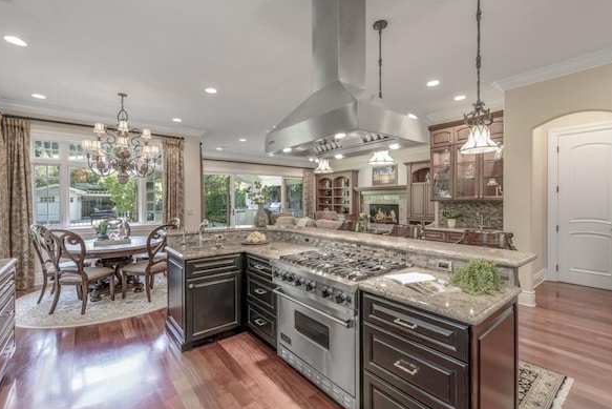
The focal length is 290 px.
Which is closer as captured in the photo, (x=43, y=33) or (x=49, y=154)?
(x=43, y=33)

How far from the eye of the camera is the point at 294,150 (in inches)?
96.5

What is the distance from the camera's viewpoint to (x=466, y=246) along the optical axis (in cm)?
240

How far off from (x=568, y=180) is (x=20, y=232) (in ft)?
29.3

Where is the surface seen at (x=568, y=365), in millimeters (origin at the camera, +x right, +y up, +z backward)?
(2238, -1369, -2437)

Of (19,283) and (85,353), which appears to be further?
(19,283)

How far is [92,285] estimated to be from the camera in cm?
469

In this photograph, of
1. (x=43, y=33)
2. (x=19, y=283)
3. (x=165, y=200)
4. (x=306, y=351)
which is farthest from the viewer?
(x=165, y=200)

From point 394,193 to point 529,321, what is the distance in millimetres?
5070

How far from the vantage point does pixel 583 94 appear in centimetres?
333

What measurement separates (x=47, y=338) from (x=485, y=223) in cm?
620

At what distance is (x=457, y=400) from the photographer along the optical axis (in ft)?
4.56

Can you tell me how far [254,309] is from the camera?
116 inches

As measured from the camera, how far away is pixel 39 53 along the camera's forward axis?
3.05 meters

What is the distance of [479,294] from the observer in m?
1.61

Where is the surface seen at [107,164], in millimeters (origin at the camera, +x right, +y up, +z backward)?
(-2989, 601, -4386)

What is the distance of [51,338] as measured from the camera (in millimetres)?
3048

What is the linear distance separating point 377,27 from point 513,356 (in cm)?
271

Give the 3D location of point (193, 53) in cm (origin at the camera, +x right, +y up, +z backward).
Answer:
(-119, 160, -307)

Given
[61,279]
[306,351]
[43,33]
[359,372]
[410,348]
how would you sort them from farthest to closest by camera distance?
[61,279]
[43,33]
[306,351]
[359,372]
[410,348]

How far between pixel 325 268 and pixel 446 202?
415 centimetres

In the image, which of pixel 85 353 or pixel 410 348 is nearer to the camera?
pixel 410 348

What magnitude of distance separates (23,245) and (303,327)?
16.8ft
